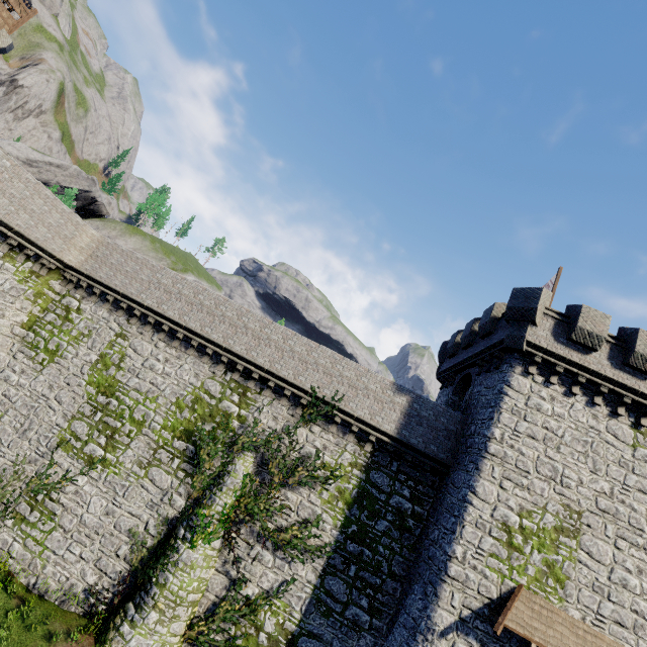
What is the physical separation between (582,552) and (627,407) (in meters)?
6.50

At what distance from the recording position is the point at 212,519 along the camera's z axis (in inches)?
587

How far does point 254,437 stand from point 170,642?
8641 millimetres

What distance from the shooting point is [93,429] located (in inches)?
669

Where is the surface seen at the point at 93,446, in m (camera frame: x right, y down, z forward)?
(-11.90, 6.35, 16.73)

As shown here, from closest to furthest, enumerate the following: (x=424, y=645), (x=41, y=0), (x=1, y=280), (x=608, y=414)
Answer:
(x=424, y=645), (x=608, y=414), (x=1, y=280), (x=41, y=0)

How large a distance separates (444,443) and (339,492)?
5.83 m

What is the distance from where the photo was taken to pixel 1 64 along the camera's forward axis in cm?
5875

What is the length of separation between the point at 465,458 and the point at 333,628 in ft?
31.3

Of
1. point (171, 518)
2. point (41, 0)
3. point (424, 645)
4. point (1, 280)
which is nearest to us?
point (424, 645)

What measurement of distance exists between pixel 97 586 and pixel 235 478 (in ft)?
24.8

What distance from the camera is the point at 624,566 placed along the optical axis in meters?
12.6

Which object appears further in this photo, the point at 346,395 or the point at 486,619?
the point at 346,395

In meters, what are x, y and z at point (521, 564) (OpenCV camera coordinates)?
(7.69, 9.39, 12.59)

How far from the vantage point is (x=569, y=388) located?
14.8 metres

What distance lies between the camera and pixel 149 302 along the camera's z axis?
18781 millimetres

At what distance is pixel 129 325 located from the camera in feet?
61.9

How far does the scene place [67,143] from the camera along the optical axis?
66562mm

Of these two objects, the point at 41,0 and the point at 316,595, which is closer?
the point at 316,595

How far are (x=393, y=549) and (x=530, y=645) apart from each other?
5.64 meters

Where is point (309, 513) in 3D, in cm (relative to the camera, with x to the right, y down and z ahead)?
(-67, 925, 1578)

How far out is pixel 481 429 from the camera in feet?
48.5

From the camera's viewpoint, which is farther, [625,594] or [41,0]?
[41,0]
